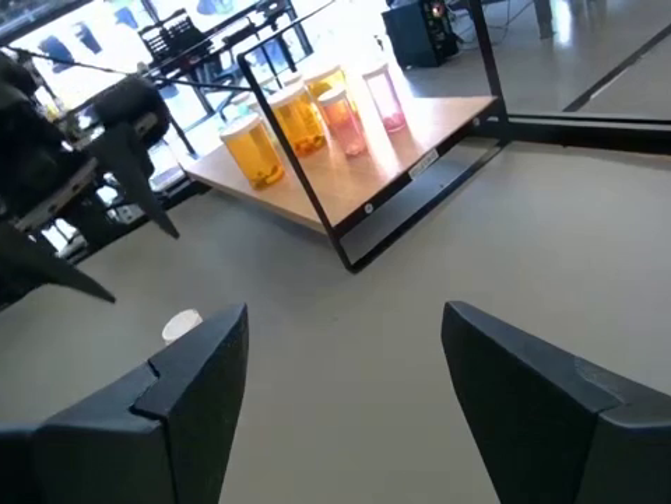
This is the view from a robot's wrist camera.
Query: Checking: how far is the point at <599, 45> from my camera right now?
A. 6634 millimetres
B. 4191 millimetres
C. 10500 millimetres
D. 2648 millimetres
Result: D. 2648 millimetres
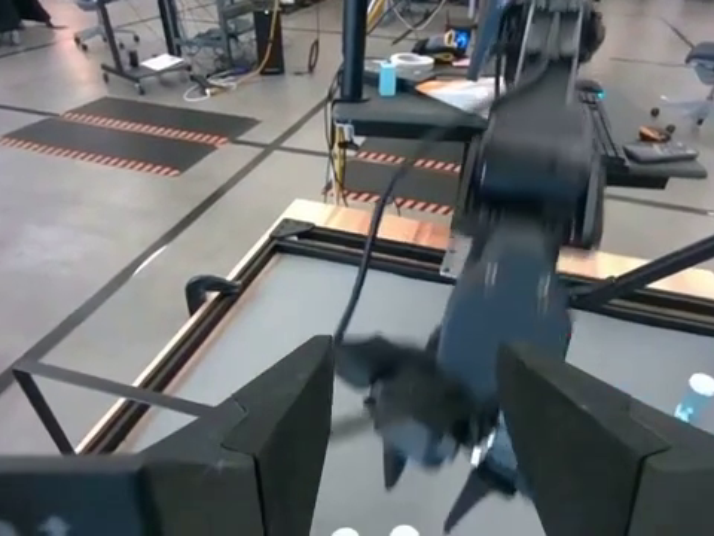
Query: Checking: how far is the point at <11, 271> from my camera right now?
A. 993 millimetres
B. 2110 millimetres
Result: B. 2110 millimetres
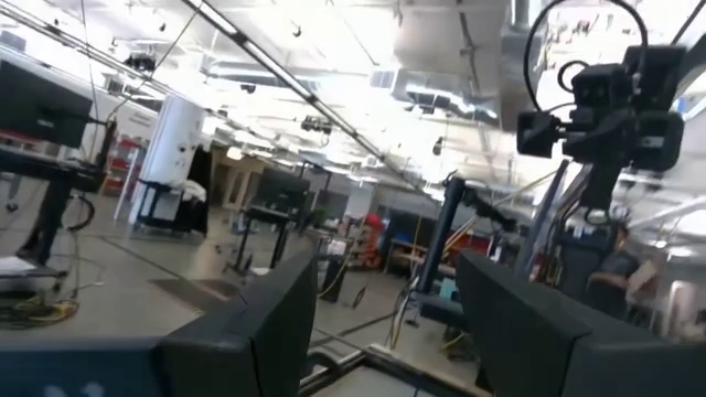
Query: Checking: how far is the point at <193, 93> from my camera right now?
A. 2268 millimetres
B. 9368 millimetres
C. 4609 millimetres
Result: C. 4609 millimetres
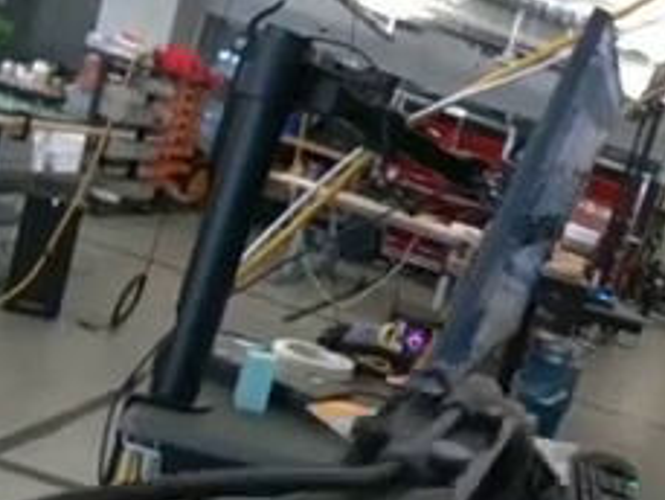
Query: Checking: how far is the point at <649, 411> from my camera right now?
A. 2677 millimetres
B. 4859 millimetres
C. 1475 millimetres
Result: B. 4859 millimetres
